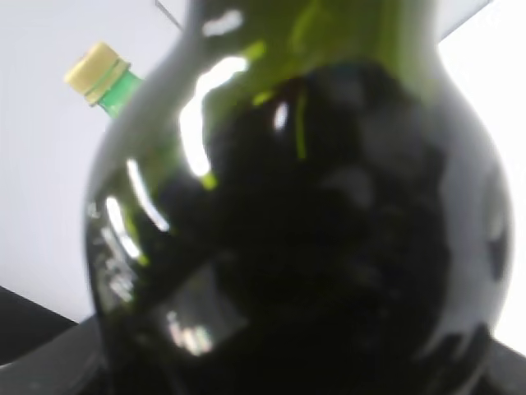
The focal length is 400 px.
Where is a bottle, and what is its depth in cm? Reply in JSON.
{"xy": [101, 76], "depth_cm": 22.9}
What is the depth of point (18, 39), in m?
0.409
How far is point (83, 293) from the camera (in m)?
0.578
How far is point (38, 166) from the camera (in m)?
0.471
